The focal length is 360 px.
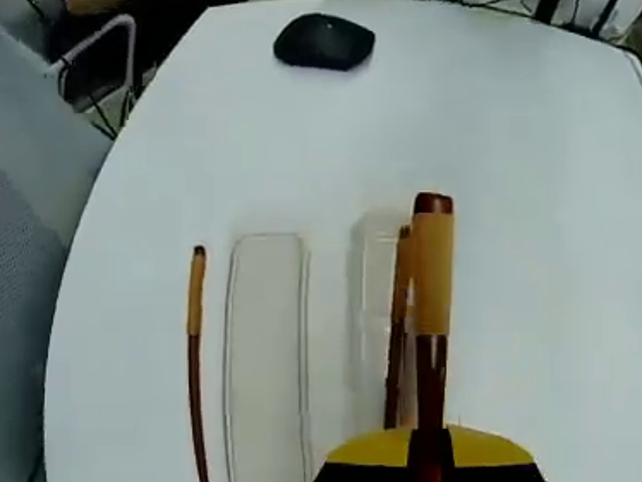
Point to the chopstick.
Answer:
[196,381]

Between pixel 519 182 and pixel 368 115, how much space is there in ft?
0.43

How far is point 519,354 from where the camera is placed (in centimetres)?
18.9

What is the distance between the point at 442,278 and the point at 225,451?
17.4 cm

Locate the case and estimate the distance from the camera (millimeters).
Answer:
[373,297], 215 millimeters

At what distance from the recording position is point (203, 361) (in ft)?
0.72

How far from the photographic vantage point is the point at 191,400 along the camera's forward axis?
210mm

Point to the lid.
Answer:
(266, 366)

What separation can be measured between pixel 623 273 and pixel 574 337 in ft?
0.23

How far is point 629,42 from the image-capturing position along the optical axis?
1277 mm

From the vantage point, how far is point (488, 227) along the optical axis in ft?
0.75

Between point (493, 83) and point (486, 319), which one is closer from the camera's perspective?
point (486, 319)

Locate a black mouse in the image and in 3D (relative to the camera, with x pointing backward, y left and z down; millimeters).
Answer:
[323, 40], at (-303, 9, -185)

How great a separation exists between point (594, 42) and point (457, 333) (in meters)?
0.42

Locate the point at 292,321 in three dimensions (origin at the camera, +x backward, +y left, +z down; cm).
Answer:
(-22.1, 1.9, 4.9)

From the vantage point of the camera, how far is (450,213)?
0.421ft

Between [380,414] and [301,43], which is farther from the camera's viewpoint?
[301,43]

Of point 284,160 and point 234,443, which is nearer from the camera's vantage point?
point 234,443

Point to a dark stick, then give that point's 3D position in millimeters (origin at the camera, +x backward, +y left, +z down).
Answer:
[399,337], at (-201, -44, 55)

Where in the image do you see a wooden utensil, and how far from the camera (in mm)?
(433, 268), 121 mm

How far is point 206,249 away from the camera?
25.3 centimetres

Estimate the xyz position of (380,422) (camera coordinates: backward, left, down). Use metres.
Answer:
(-0.184, -0.029, 0.102)

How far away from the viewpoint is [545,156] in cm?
24.6
